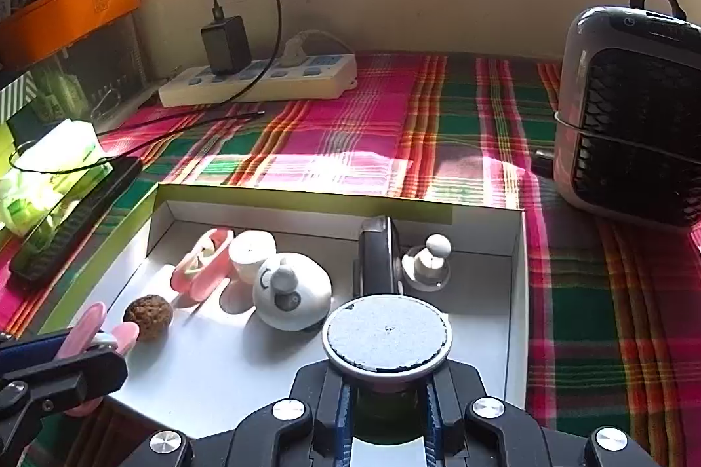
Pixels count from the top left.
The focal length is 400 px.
<question>To keep a tool well away from the grey portable heater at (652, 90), on which side of the white power strip should it wait, left or right in the image?</question>
<answer>Left</answer>
<question>If the grey round lid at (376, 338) slid into the grey portable heater, which way would the grey portable heater get knocked from the camera's view, left or right?</question>
<answer>Right</answer>
<question>Which of the grey portable heater or the grey round lid would a ball rolled straight from the camera at constant speed hit first, if aimed at each in turn?</question>
<answer>The grey round lid</answer>
